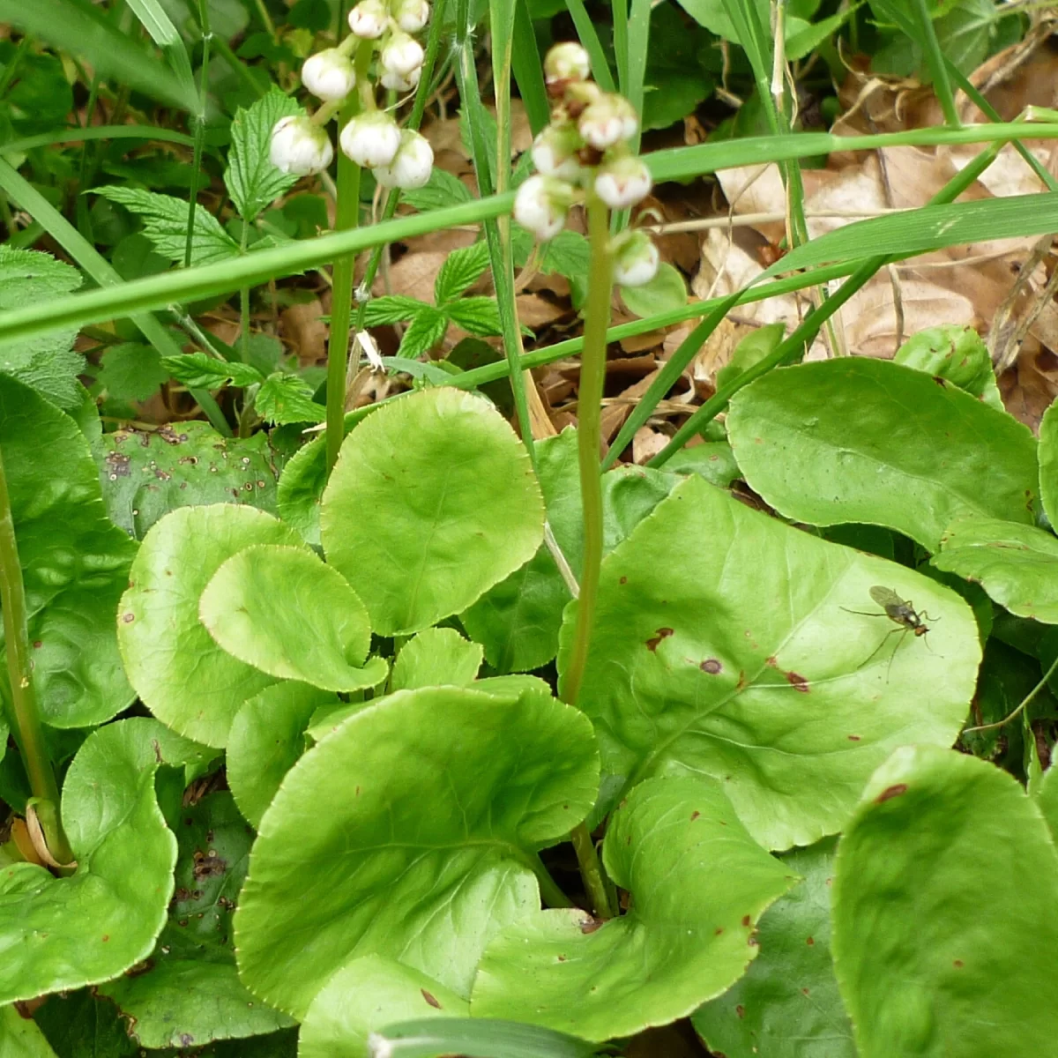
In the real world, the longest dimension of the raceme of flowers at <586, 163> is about 2.2 cm.
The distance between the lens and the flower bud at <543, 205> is 15.3 cm.
